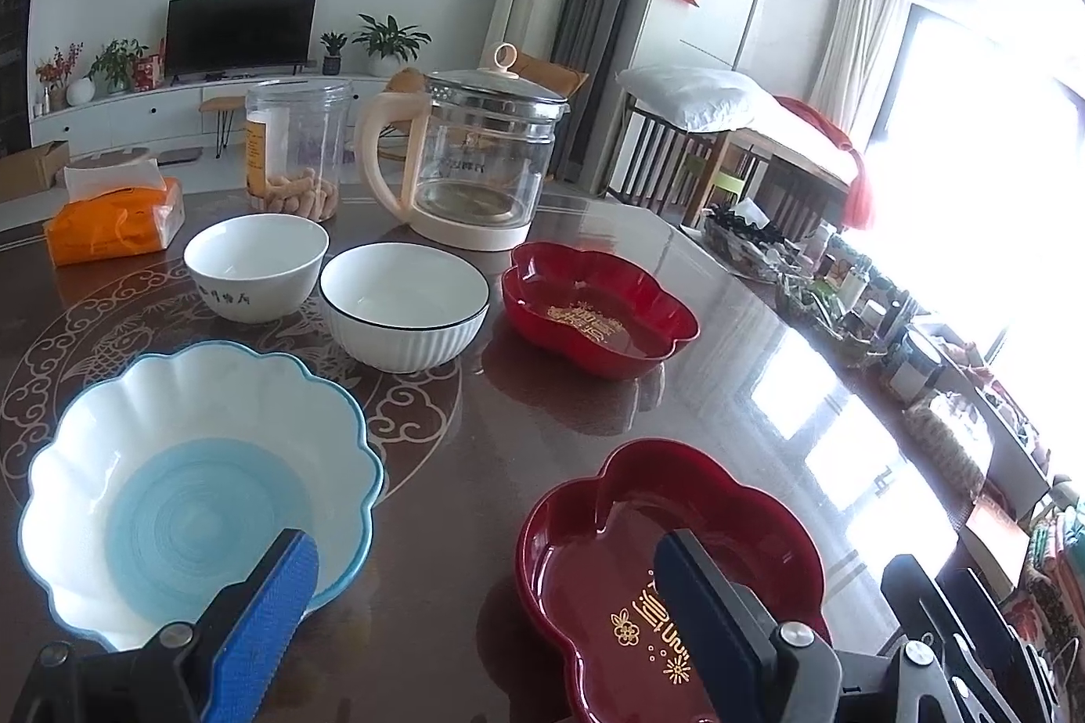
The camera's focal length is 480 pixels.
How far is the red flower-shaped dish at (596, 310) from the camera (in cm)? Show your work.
Real span ~ 16.5 cm
Edges: (511, 266), (676, 351)
Apparent span = sqrt((676 - 511)**2 + (351 - 266)**2) = 186 px
Depth = focal length * real span / apparent span = 480 * 16.5 / 186 = 42.6 cm
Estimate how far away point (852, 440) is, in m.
0.39
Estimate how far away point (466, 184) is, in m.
0.46
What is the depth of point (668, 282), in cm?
54.9
